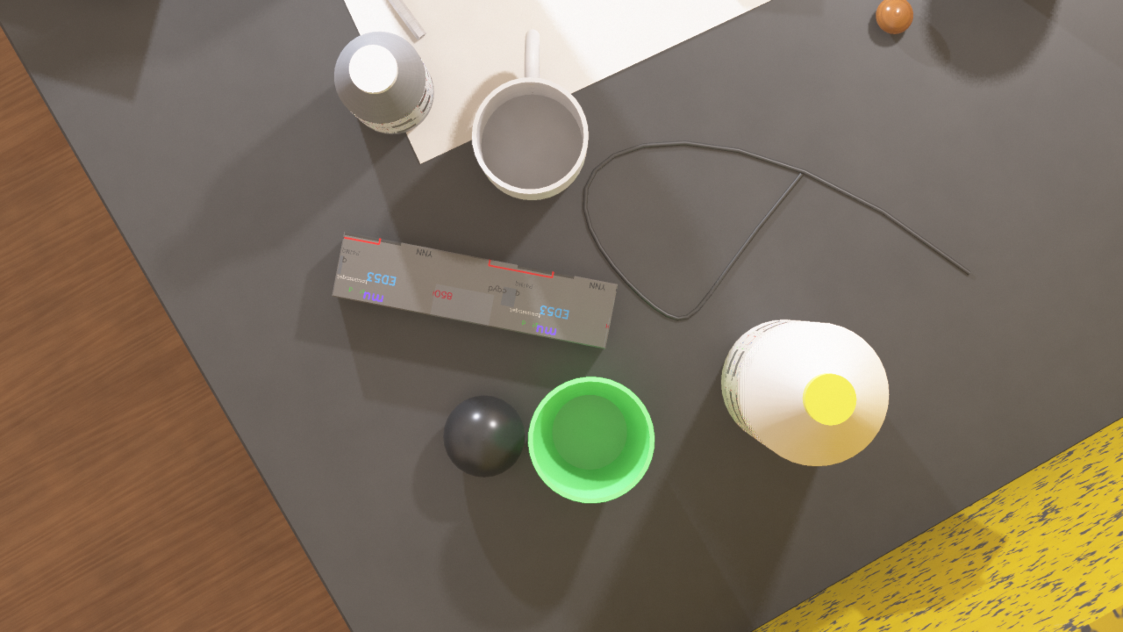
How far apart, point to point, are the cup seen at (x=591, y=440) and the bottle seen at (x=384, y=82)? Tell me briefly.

About 0.32 m, straight-line.

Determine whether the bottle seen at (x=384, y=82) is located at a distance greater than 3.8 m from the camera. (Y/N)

N

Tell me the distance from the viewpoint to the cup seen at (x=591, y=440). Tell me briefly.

About 1.77 m from the camera.

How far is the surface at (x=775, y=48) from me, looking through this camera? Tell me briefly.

Looks like 1.78 m.

